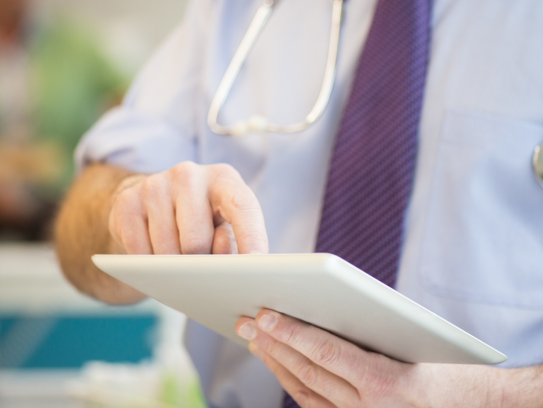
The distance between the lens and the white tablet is 0.377 m.
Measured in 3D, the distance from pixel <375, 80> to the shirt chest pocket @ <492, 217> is 0.142 m.
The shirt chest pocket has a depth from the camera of 0.541 m.
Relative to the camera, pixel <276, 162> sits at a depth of 0.600 m.
